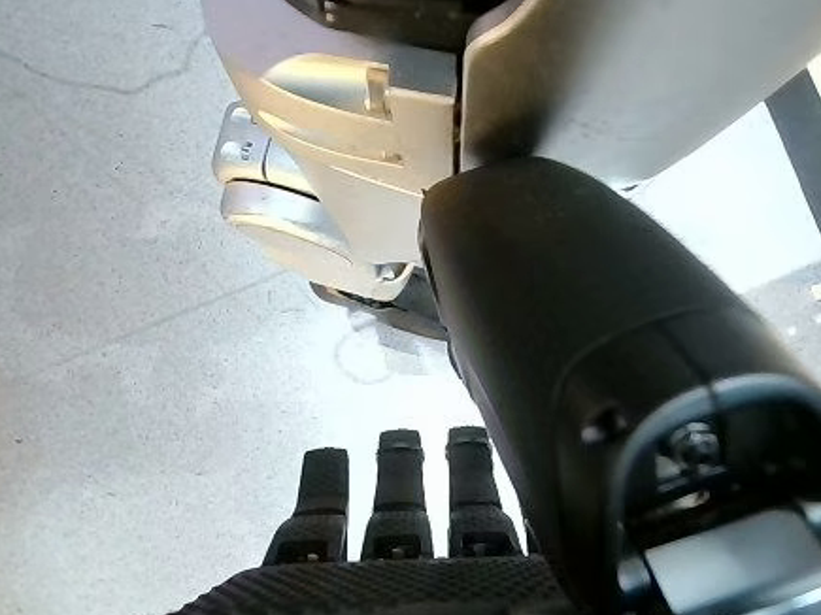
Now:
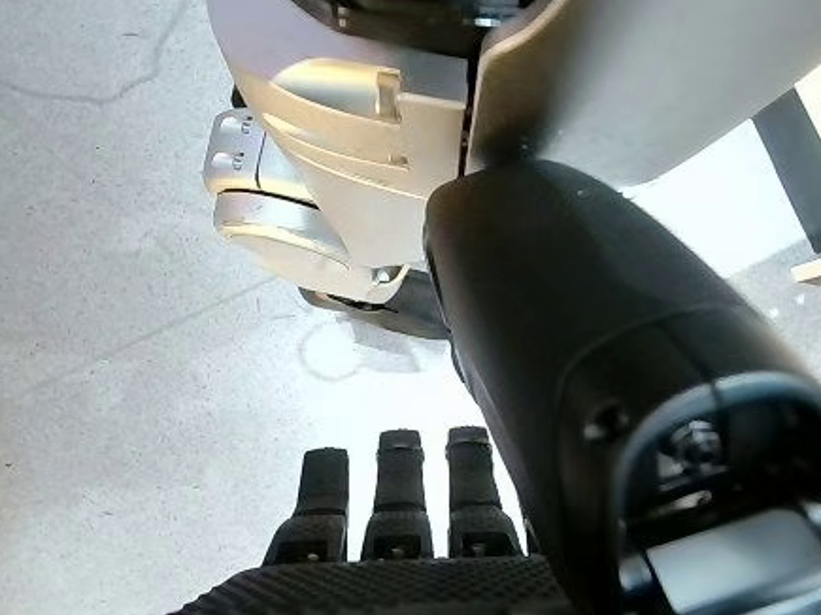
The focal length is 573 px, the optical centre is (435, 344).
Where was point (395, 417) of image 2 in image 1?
[398, 417]
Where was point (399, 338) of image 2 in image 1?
[406, 337]
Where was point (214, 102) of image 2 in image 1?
[230, 94]
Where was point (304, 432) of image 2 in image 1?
[308, 426]
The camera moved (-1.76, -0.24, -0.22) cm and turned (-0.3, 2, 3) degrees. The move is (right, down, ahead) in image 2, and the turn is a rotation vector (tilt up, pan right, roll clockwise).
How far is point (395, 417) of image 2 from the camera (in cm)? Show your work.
Match in image 1: (398, 417)
Lens distortion: small
Corrected for the turn = (398, 417) rotated by (0.3, -2, -3) degrees = (382, 417)
Shift in x = 382 − 395 = -13 px
Pixels from centre = 382 − 435 = -53 px
Depth = (focal length × move right − pixels from centre × move ahead) / shift = (573 × (-1.76) − (-53) × (-0.22)) / (-13) = (-1008.48 − 11.66) / (-13) = -1020.14 / (-13) = 78.5 cm
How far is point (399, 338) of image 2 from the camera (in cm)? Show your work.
Match in image 1: (406, 337)
Lens distortion: small
Corrected for the turn = (406, 337) rotated by (0.3, -2, -3) degrees = (386, 336)
Shift in x = 386 − 399 = -13 px
Pixels from centre = 386 − 435 = -49 px
Depth = (focal length × move right − pixels from centre × move ahead) / shift = (573 × (-1.76) − (-49) × (-0.22)) / (-13) = (-1008.48 − 10.78) / (-13) = -1019.26 / (-13) = 78.4 cm
